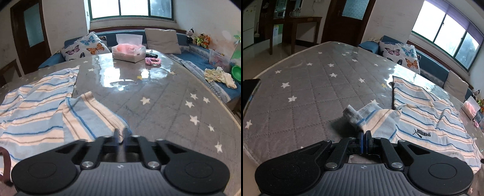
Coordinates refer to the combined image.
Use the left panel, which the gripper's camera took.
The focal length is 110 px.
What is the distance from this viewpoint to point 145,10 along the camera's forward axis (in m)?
1.936

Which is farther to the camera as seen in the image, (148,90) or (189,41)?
(189,41)

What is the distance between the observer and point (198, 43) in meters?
1.472

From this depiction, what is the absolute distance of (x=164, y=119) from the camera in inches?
7.62

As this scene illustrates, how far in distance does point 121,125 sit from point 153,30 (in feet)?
6.274

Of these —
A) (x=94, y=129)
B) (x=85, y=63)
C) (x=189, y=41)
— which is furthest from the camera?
(x=189, y=41)

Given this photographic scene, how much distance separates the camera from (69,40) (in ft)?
5.096

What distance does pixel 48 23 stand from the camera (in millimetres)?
1306

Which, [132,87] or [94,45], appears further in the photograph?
[94,45]

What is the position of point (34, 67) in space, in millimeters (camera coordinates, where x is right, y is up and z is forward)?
(-1937, 836, 1865)

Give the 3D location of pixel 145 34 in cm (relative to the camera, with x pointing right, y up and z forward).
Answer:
(41.4, 119.5, 159.6)

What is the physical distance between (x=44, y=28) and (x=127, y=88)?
87.59 inches

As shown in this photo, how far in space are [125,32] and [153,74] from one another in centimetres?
165.0

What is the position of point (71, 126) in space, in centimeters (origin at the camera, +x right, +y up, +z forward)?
(-8.2, -3.6, 17.2)

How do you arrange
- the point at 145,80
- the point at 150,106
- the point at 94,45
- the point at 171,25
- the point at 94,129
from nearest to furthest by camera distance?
the point at 94,129 < the point at 150,106 < the point at 145,80 < the point at 94,45 < the point at 171,25

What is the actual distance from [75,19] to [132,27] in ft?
3.645

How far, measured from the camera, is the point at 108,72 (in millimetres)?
357

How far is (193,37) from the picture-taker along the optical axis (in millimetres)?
1589

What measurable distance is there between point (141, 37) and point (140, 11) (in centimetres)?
252.9

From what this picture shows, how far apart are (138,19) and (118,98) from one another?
8.482 ft

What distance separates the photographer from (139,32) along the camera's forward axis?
1.577 meters

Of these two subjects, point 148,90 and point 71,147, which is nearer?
point 71,147

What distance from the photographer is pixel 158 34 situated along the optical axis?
151.8cm
